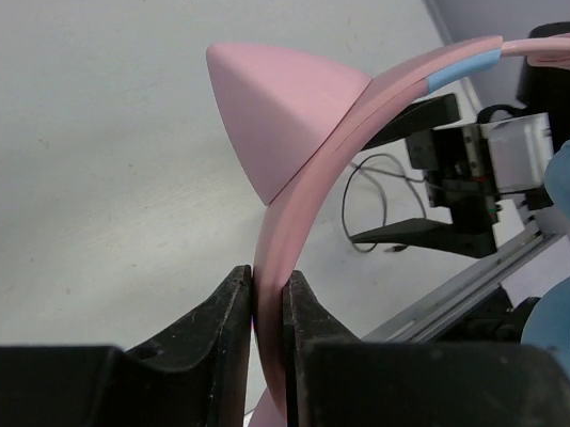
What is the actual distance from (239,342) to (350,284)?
0.446 meters

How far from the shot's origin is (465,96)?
0.695 meters

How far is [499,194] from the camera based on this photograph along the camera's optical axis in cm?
31.7

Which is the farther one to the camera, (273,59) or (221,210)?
(221,210)

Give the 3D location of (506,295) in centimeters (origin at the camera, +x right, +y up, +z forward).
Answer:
(34.3, -12.7, 64.1)

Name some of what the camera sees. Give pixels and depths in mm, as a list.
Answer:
- cat ears [283, 110]: 121 mm

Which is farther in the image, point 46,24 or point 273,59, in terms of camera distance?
point 46,24

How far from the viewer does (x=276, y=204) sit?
0.126m

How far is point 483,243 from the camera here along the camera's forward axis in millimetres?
325

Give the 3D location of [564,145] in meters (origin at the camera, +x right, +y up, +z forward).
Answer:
(0.103, 0.025, 0.154)

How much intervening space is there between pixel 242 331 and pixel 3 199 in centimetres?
39.2

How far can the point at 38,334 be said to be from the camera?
1.289 feet

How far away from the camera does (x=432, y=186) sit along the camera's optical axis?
393 mm

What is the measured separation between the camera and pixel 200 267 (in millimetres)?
467

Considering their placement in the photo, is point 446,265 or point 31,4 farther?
point 446,265

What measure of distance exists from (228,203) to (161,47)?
20.0 centimetres

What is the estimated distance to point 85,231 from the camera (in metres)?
0.427

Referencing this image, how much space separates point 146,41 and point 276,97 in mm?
436
